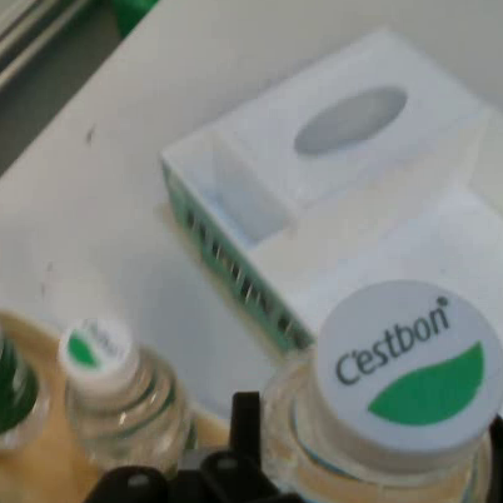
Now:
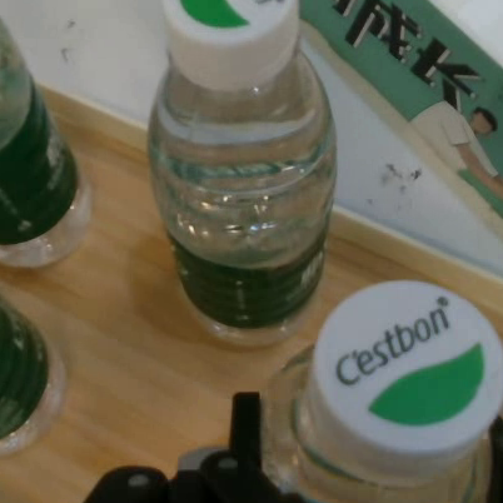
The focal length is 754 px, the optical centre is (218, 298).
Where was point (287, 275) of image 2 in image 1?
hidden
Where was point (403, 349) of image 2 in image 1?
moved
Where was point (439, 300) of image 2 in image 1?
moved
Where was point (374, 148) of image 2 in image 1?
[255, 367]
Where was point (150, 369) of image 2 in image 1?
out of view
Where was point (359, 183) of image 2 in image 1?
hidden
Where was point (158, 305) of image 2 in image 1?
[90, 481]
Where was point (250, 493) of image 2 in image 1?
on the gripper
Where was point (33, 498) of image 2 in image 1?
out of view
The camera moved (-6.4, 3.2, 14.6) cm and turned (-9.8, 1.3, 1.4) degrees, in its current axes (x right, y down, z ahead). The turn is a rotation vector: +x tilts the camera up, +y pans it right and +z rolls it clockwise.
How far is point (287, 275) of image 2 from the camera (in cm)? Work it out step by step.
Match in image 1: hidden, so can't triangulate
Depth by eye ≈ 26.5 cm
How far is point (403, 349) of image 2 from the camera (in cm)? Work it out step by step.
Match in image 1: it moved, so can't triangulate
Depth by eye ≈ 13.8 cm
